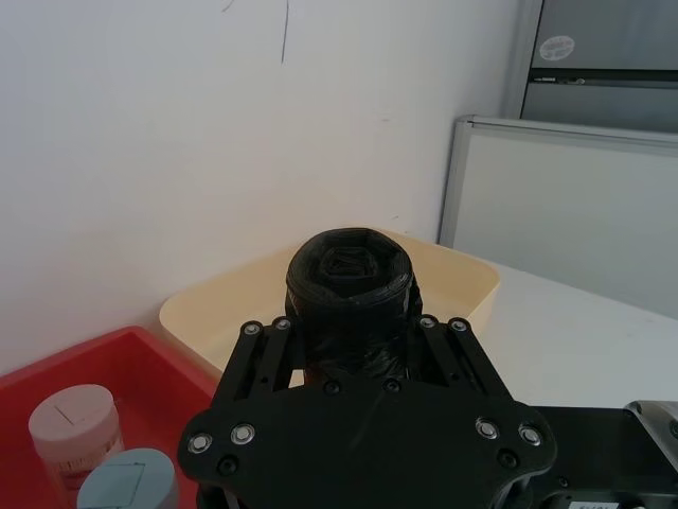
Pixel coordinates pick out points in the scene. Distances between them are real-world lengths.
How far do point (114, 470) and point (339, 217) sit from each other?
0.455 m

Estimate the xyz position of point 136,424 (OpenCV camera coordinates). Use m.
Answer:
(-0.175, 0.147, 0.358)

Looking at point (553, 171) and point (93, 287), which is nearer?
point (93, 287)

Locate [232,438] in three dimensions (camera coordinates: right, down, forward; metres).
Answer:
(-0.027, 0.046, 0.104)

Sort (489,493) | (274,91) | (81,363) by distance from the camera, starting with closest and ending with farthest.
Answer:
(489,493), (81,363), (274,91)

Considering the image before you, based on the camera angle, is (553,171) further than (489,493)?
Yes

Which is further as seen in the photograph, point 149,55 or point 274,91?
point 274,91

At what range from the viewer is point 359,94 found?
1.871ft

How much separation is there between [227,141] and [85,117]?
5.40 inches

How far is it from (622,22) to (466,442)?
1174 millimetres

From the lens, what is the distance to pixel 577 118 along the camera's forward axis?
102.2 cm

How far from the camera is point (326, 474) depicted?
96 millimetres

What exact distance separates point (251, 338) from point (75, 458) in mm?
204

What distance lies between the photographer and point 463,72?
2.697ft

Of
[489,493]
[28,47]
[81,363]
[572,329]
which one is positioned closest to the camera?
[489,493]

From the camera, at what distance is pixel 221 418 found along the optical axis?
111 mm

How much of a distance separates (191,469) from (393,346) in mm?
83

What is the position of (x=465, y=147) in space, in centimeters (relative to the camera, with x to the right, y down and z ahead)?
(26.6, -22.3, 86.9)

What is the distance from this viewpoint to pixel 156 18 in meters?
0.333

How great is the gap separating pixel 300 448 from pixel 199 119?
371 millimetres

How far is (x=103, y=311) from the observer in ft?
1.258

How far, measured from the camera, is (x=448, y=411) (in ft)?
0.361

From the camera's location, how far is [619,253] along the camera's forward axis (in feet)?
2.550
